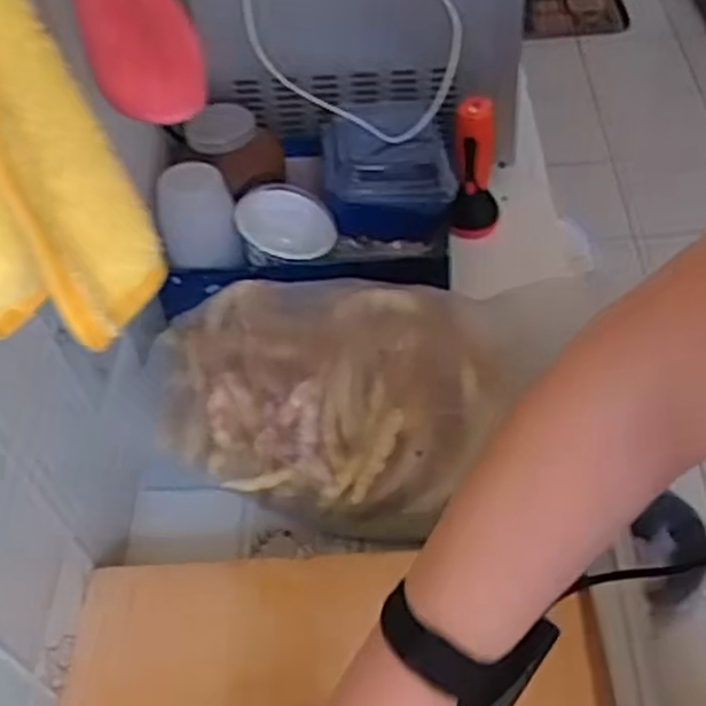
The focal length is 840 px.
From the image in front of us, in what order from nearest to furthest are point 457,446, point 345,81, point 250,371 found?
point 457,446, point 250,371, point 345,81

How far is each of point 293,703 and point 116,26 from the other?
435mm

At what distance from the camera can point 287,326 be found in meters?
0.70

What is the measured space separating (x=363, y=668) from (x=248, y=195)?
0.55 meters

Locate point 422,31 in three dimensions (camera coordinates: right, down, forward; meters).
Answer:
(0.071, -0.323, 0.858)

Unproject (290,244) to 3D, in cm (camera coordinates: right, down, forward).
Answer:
(-5.9, -10.2, 80.7)

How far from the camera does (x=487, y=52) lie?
2.893 feet

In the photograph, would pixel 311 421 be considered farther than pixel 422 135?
No

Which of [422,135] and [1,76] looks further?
[422,135]

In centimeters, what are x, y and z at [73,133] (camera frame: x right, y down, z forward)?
(-11.9, -9.3, 36.9)

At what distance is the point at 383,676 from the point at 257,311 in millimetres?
388

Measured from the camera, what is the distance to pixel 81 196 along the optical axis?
14.95 inches

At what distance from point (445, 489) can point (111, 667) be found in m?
0.27

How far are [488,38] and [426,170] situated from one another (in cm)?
17.2

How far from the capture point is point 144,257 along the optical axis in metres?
0.41

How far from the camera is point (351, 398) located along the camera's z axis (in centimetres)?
65.2

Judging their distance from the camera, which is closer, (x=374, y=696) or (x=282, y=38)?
(x=374, y=696)

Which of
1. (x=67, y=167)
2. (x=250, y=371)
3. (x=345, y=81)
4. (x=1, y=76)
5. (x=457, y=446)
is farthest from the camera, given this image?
(x=345, y=81)

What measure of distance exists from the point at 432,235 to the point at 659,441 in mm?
535

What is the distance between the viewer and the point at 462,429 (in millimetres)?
630

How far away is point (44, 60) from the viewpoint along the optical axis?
13.59 inches

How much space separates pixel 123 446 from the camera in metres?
0.74

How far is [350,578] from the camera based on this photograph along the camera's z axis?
595 mm
